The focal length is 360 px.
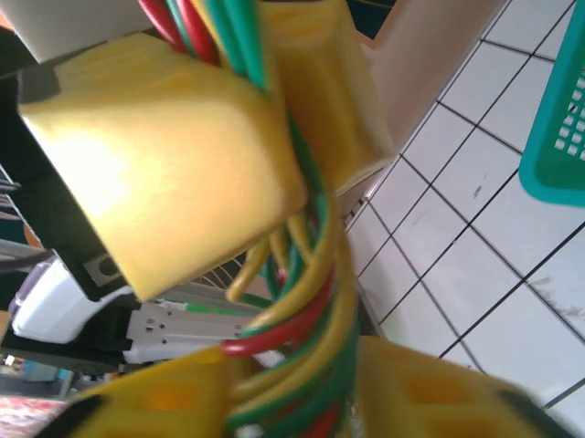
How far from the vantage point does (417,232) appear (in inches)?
20.88

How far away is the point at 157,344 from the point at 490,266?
393 mm

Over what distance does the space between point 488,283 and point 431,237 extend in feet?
0.357

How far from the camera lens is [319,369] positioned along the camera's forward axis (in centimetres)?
7.0

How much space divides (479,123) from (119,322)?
522 mm

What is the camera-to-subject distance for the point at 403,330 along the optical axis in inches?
19.68

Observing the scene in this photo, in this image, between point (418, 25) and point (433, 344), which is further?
point (418, 25)

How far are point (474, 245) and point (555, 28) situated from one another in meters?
0.275

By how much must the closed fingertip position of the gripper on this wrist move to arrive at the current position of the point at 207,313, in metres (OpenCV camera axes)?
(-0.109, 0.081, 0.365)

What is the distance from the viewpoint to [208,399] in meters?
0.063

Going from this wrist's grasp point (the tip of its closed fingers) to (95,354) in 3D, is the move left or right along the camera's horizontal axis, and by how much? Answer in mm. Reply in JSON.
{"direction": "left", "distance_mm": 215}

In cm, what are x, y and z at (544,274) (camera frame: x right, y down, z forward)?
(25.4, 5.2, 36.0)

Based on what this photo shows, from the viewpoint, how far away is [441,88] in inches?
22.50

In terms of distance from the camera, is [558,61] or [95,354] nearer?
[558,61]

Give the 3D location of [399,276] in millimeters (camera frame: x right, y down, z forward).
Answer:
(160, 79, 535)

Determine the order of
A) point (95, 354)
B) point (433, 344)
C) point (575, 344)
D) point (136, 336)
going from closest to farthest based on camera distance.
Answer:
1. point (575, 344)
2. point (95, 354)
3. point (136, 336)
4. point (433, 344)

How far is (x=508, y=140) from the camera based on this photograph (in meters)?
0.439

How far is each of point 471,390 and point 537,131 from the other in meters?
0.308

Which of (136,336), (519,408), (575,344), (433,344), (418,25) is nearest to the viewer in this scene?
(519,408)

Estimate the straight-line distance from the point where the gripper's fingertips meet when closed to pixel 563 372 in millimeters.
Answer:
349

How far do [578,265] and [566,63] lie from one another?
182 mm

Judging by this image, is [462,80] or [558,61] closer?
[558,61]

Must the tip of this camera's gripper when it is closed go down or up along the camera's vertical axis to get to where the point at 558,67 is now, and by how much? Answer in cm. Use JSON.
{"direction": "up", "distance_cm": 16.3}

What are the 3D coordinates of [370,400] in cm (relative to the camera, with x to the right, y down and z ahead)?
(1.4, 3.2, 6.4)

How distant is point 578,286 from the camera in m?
0.332

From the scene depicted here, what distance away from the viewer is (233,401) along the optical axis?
0.220 feet

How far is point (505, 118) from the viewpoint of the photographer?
45.1cm
